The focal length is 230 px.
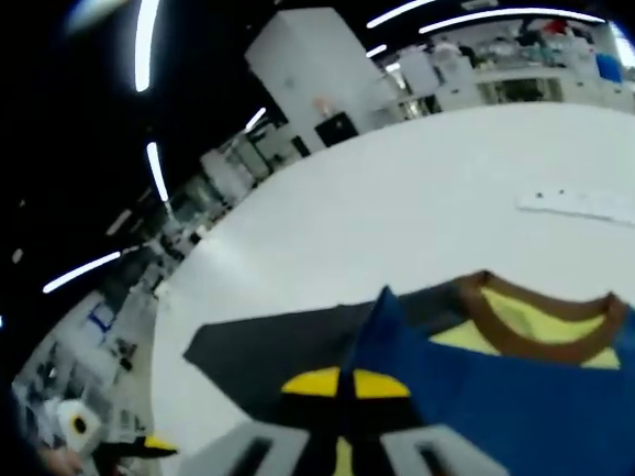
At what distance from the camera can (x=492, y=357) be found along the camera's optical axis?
10.3 cm

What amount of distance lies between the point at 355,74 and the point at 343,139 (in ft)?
3.123

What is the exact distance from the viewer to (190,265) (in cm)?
98.2

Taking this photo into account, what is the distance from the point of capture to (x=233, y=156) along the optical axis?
532.8 cm

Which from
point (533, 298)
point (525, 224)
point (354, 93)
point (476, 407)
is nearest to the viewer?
point (476, 407)

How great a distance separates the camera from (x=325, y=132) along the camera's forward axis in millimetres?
2381

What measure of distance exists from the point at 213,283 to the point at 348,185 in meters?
0.423

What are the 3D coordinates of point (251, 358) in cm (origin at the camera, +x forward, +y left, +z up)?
(24.8, 8.6, -14.6)

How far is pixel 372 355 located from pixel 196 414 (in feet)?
0.914

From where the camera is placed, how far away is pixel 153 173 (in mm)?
3936

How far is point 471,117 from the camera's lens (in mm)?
496

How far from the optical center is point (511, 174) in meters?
0.233

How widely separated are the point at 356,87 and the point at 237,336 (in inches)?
111.68

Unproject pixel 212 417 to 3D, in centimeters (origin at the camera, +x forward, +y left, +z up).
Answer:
(19.9, 13.8, -21.3)

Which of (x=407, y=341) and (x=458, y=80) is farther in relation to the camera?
(x=458, y=80)

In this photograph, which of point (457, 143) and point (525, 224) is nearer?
point (525, 224)

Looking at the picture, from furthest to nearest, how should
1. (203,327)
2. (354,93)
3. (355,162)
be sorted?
(354,93), (355,162), (203,327)

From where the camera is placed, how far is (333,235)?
14.86 inches

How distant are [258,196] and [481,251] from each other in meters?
1.184

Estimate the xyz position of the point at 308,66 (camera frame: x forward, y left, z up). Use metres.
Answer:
(2.140, 0.168, 2.002)

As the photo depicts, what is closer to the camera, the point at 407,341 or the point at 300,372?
the point at 407,341

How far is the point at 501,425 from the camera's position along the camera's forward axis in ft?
0.211

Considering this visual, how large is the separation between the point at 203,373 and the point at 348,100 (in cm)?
270.5
